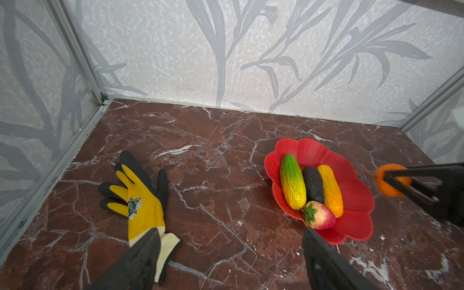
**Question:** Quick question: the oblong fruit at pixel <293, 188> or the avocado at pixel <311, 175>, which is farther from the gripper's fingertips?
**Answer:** the avocado

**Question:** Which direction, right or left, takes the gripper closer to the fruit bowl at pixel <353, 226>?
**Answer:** right

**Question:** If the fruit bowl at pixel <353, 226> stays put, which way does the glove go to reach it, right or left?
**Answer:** right

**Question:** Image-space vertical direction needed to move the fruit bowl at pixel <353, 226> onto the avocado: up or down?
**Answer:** up

